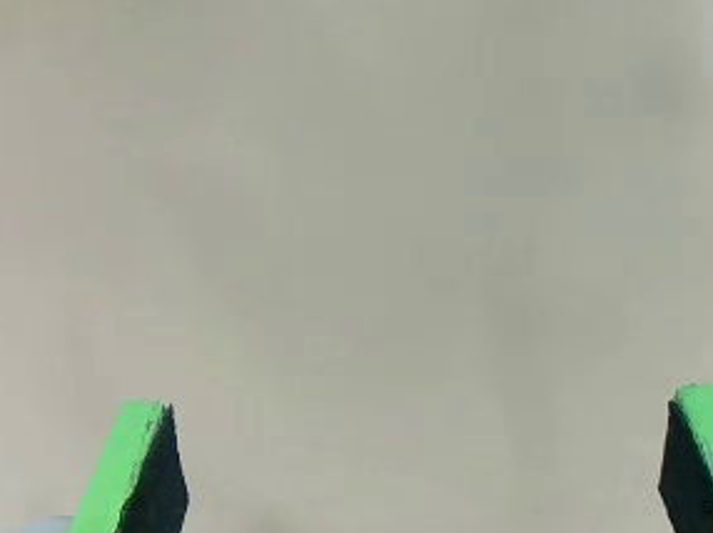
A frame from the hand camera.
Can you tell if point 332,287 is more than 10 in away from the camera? Yes.
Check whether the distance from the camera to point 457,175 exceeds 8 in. Yes.
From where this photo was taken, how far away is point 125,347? 15.2 in.
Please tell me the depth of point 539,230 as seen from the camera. 15.5 in.
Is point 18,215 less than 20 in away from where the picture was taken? Yes.
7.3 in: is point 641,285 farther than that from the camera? Yes.
